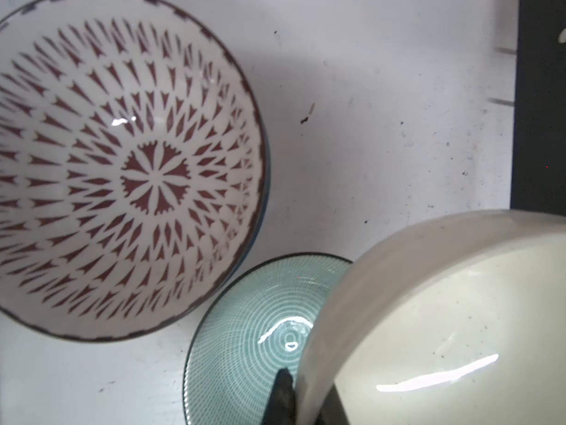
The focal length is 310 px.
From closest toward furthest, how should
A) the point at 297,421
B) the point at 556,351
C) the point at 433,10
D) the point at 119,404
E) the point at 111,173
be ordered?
the point at 297,421 < the point at 556,351 < the point at 111,173 < the point at 119,404 < the point at 433,10

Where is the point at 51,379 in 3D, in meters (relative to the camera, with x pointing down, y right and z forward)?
(0.090, -0.133, 0.192)

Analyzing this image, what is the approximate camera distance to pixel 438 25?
223 millimetres

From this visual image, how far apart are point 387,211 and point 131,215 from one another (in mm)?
160

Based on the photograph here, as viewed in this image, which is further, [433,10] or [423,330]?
[433,10]

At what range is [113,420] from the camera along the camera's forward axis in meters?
0.196

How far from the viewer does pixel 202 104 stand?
0.140 meters

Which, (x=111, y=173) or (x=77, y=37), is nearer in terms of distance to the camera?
(x=77, y=37)

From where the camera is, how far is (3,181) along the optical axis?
0.130 metres

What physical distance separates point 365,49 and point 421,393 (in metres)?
0.198

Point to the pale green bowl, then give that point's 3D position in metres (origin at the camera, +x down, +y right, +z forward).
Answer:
[244,356], at (0.074, -0.021, 0.177)

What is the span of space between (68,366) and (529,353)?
23.5 centimetres

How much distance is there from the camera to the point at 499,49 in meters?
0.229

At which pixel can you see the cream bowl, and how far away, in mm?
[533, 365], 116 mm

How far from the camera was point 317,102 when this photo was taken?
212 millimetres

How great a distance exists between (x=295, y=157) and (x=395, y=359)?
129 millimetres

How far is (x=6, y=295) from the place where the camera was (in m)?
0.117

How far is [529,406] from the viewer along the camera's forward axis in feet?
0.383

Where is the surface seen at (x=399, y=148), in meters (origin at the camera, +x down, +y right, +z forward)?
(-0.044, 0.084, 0.220)
